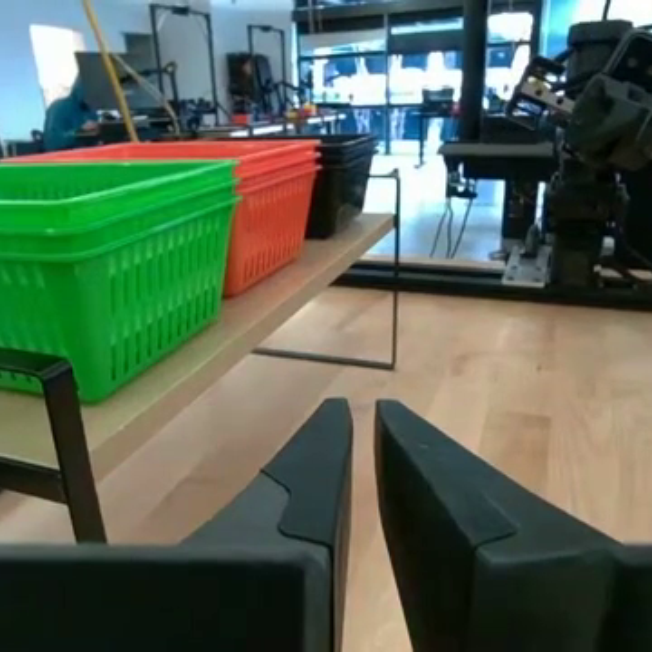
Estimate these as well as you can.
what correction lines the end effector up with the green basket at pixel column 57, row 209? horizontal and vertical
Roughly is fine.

3 inches to the left / 1 inch up

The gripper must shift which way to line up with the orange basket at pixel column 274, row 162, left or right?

left

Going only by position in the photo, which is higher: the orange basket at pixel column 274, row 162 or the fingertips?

the orange basket at pixel column 274, row 162

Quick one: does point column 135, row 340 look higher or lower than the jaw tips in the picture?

higher

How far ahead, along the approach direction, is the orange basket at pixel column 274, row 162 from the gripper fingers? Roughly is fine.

9 inches

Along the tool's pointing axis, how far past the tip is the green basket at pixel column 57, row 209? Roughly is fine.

3 inches

